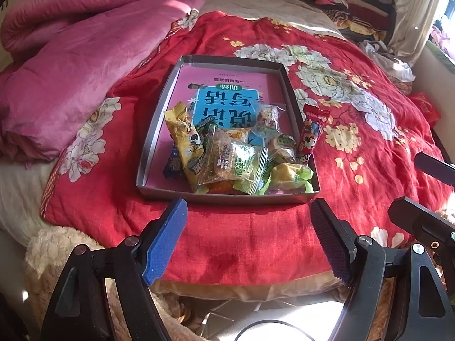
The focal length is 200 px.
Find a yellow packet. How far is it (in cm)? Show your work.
Position in the image: (186, 137)
Edges: (178, 151), (201, 142)
Size in the image = √((201 − 178)² + (151 − 142)²) = 25 px
True size ≈ 2.7 cm
Depth = focal length × true size / size in the image = 200 × 2.7 / 25 = 21.6 cm
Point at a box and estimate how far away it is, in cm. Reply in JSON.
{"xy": [214, 76], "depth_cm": 38.4}
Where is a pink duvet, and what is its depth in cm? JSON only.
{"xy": [109, 37], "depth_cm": 32.0}
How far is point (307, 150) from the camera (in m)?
0.251
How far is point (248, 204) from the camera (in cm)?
23.7
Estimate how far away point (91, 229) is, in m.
0.179
